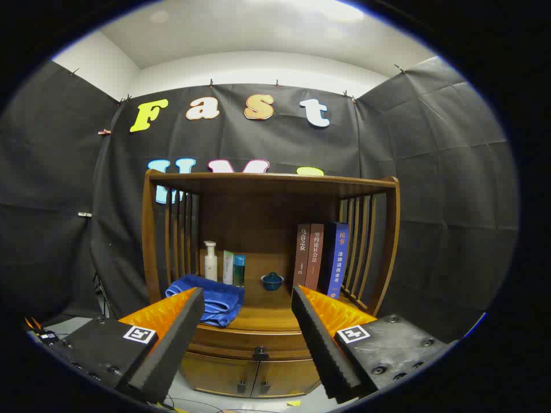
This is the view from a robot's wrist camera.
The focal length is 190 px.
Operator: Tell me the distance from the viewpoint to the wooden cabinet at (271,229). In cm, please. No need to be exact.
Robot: 70 cm
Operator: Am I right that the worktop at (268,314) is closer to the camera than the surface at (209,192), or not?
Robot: Yes
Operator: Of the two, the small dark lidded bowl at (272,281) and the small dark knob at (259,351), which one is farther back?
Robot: The small dark lidded bowl
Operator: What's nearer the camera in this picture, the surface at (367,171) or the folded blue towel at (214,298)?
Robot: The folded blue towel at (214,298)
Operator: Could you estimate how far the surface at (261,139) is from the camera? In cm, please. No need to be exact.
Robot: 112 cm
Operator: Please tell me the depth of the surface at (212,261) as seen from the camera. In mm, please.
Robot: 568 mm
